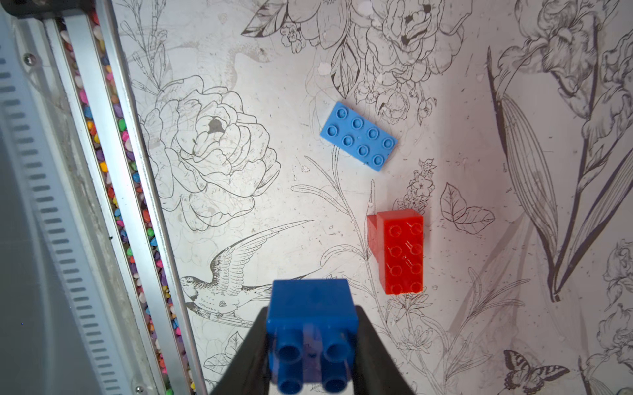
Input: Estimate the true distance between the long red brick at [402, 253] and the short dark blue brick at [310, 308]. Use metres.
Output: 0.123 m
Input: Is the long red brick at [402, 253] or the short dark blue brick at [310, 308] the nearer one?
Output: the short dark blue brick
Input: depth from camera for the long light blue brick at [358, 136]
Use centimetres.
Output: 19.8 cm
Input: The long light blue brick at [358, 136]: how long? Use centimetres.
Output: 6.4 cm
